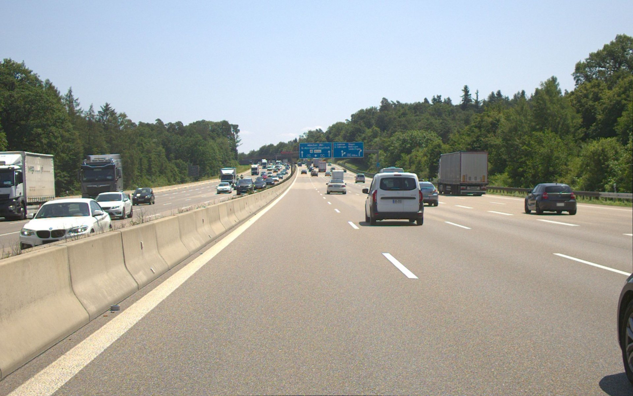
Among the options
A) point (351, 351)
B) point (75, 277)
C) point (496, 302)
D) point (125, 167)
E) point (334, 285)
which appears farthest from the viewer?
point (125, 167)

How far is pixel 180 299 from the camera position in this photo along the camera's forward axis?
1437 centimetres

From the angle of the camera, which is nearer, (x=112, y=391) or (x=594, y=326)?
(x=112, y=391)

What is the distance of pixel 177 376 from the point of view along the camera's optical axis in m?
8.75

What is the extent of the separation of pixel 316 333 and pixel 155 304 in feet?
10.3

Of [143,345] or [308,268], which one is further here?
[308,268]

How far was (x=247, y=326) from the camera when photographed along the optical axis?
11798 millimetres

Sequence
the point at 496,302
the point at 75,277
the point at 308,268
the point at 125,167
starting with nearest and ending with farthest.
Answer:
the point at 75,277
the point at 496,302
the point at 308,268
the point at 125,167

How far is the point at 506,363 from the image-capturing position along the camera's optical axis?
9552 mm

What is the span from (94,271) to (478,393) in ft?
19.6

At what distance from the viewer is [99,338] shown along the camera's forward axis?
1082 centimetres

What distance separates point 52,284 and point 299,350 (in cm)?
251

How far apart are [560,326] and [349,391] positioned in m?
4.37

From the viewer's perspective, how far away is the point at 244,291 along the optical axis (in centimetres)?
1552

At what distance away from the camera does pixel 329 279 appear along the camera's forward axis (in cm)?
1732

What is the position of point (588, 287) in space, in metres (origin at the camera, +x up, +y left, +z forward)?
(-1.33, -3.90, 16.10)

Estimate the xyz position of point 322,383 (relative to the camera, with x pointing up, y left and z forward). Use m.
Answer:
(-1.42, -0.07, 8.51)

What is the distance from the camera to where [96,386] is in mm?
8373

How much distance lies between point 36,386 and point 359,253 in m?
15.3

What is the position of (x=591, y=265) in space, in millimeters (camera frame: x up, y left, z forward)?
(-1259, -4885, 19930)

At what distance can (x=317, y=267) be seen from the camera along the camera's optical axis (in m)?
19.8

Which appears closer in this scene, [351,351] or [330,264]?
[351,351]

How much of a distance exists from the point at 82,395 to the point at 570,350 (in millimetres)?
4512
